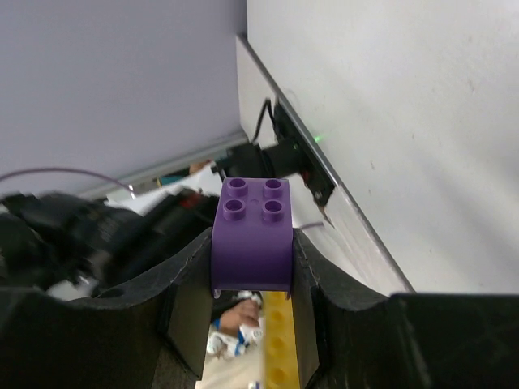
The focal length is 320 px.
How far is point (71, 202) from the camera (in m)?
0.248
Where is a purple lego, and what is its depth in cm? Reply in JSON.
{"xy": [251, 257], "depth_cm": 12.0}
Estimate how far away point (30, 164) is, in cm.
69.6
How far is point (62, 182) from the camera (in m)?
0.768
